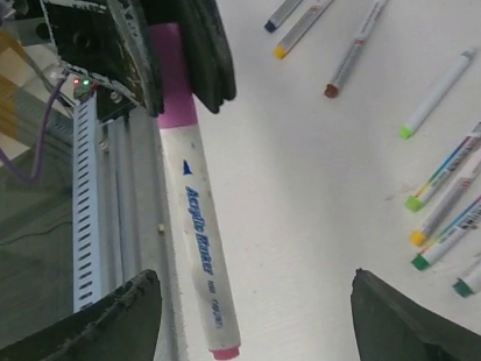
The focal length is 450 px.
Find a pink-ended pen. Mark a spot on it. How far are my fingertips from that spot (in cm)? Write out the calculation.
Where the fingertips would meet: pixel (257, 280), depth: about 14.9 cm
Pink-ended pen: pixel (185, 164), depth: about 14.7 cm
Forward = object depth - fingertip depth = 14.7 - 14.9 = -0.2 cm
Right of the fingertips: about -2.3 cm
Down from the fingertips: about -3.8 cm
Total distance = sqrt(forward^2 + right^2 + down^2) = sqrt((-0.2)^2 + (-2.3)^2 + (-3.8)^2) = 4.4 cm
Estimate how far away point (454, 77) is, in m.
0.325
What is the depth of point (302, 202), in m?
0.357
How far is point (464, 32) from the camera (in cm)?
33.8
